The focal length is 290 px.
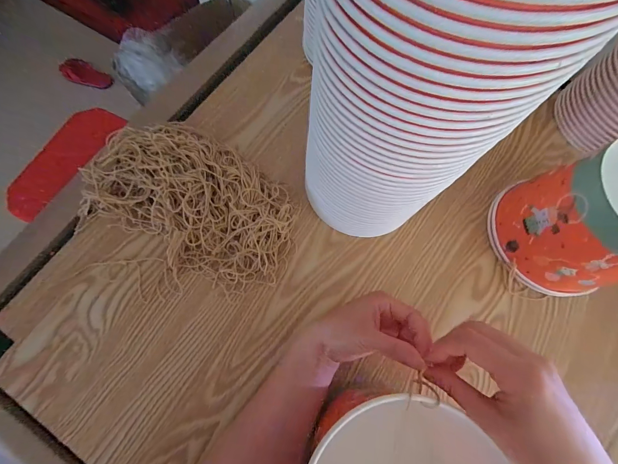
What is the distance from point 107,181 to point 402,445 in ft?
1.51

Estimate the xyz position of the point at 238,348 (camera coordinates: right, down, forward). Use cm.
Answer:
(-8.4, 14.0, 34.5)

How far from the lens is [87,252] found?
36.6cm

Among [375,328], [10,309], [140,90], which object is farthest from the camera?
[140,90]

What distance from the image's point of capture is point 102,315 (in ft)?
1.14

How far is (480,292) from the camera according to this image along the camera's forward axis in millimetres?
372

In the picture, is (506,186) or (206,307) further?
(506,186)

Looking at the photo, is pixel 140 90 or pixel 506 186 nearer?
pixel 506 186

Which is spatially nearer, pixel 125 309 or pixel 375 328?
pixel 375 328

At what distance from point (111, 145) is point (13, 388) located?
30.1 cm

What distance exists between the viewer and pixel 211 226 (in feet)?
1.17

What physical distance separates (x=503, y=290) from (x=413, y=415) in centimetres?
19.5

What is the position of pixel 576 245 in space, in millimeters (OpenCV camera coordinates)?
(274, 14, 293)

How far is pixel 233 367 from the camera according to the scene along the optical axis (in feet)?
1.11

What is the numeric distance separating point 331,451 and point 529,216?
347 millimetres

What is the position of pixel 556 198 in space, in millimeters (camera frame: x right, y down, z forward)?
(264, -36, 306)

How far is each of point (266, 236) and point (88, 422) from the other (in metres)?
0.29

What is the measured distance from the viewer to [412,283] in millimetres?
372

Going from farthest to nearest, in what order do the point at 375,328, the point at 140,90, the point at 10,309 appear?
the point at 140,90 > the point at 10,309 > the point at 375,328

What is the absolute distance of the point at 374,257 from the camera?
1.244 feet

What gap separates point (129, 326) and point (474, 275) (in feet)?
1.44

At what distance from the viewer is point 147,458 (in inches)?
12.37

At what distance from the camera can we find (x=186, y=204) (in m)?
0.35
